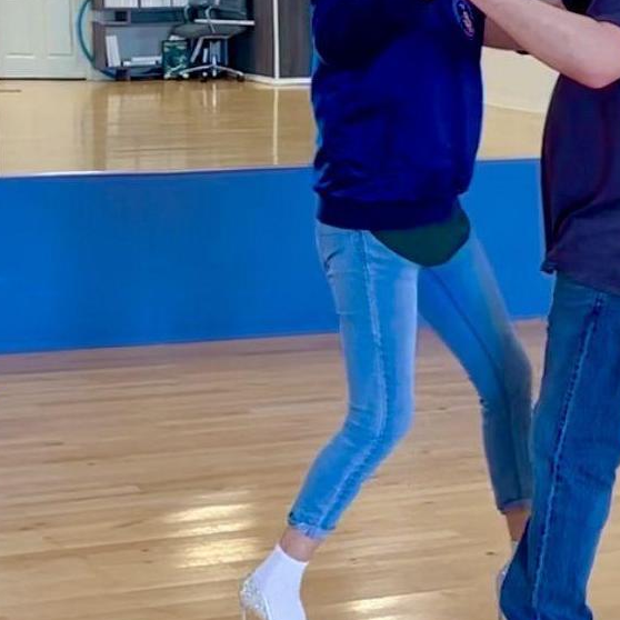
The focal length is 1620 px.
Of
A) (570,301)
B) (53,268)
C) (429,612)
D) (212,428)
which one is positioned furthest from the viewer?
(53,268)

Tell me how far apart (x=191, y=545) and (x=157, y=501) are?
0.32 m

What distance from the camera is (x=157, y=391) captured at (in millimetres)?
5001

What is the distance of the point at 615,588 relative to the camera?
3.41 metres

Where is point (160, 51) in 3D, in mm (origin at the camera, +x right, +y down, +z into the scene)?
(-516, -892, 5578)

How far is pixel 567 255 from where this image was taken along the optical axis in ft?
8.81

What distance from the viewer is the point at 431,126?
2.79m

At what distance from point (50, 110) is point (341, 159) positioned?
2.81 metres

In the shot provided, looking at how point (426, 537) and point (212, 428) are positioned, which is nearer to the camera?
point (426, 537)

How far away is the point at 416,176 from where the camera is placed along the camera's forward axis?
279cm

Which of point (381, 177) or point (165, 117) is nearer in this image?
point (381, 177)

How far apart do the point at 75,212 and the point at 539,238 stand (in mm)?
1742

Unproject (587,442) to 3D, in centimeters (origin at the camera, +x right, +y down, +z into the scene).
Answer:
(47, 22, 273)

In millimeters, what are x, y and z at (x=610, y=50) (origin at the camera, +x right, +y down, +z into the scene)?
(456, -393, 2427)

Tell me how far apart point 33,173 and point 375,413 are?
281 centimetres

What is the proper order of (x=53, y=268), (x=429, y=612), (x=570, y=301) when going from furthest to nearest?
(x=53, y=268)
(x=429, y=612)
(x=570, y=301)

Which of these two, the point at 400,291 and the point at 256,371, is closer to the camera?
the point at 400,291

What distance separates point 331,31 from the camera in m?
2.74

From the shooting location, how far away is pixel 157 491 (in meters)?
4.05

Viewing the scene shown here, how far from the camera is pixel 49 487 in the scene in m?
4.10

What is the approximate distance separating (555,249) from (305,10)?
290 centimetres

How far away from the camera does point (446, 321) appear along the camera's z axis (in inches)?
116

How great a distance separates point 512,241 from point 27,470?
238 cm
